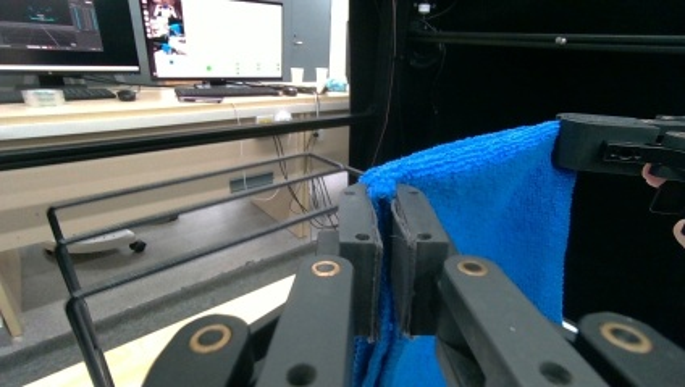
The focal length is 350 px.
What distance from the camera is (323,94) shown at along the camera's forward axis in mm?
1764

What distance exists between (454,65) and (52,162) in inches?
53.13

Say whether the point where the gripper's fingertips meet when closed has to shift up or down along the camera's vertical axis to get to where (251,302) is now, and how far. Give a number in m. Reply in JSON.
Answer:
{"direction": "down", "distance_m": 0.165}

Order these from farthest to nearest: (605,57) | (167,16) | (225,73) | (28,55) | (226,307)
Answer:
1. (225,73)
2. (167,16)
3. (28,55)
4. (605,57)
5. (226,307)

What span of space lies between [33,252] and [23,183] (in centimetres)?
78.2

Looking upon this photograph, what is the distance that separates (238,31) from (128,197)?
90.7 cm

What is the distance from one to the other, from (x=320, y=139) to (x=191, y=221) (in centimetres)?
90.8

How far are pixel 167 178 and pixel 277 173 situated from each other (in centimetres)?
47.7

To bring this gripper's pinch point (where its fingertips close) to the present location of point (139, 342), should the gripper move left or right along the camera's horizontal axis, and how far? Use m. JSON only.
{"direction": "left", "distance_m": 0.281}

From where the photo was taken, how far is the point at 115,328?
125.7cm

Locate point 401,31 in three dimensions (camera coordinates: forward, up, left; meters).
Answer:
(1.377, 0.641, -0.230)

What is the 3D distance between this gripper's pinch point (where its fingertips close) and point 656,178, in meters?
0.17

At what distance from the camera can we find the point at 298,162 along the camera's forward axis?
1.68 metres

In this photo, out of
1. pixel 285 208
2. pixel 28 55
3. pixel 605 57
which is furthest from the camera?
pixel 285 208

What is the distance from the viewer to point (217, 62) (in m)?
1.64

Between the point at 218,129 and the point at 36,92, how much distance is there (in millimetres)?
601

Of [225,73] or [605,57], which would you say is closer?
[605,57]

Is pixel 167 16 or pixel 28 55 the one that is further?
pixel 167 16

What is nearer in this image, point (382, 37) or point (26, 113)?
point (26, 113)

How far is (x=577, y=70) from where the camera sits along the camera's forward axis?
42.10 inches

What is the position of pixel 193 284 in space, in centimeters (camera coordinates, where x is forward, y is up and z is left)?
(149.2, -38.9, 64.0)

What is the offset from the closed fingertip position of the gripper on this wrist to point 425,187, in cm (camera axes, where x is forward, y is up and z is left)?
(0.5, 0.9, -1.8)

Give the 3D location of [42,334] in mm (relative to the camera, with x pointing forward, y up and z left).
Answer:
(1217, -494, 1050)

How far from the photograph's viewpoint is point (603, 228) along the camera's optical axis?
3.634 ft

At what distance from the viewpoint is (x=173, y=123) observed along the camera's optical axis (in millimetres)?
1262

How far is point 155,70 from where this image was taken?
150.7 cm

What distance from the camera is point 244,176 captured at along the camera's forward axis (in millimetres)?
1554
